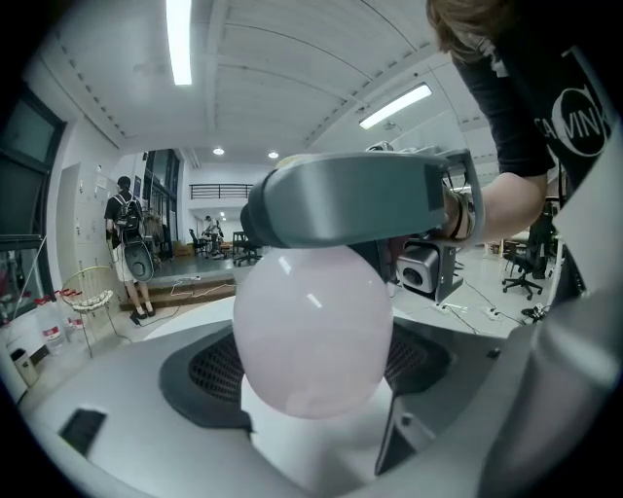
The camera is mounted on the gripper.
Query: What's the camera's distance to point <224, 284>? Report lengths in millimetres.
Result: Depth: 2074 mm.
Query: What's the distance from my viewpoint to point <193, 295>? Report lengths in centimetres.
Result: 166.3 cm, roughly.
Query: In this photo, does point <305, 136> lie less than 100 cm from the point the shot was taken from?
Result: No
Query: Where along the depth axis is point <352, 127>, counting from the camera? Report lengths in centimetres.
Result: It's 224.3 cm away.
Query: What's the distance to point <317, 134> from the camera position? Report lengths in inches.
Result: Estimated at 97.2 in.
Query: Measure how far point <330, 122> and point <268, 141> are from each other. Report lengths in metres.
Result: Straight line: 1.394 m.
